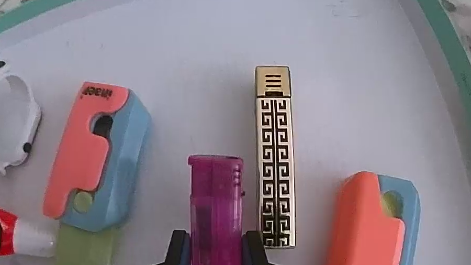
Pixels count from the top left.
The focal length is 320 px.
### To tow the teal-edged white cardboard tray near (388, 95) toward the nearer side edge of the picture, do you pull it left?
no

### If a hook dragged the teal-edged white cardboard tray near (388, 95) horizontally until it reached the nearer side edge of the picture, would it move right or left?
right

